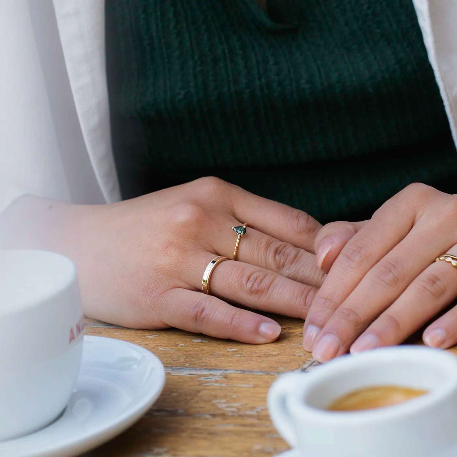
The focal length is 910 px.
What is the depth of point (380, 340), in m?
0.435
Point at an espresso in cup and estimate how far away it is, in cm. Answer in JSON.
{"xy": [374, 397], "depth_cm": 32.4}
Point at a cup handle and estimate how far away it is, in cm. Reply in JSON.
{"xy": [282, 405], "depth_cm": 33.2}
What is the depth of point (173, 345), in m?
0.481
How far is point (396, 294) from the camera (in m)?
0.467
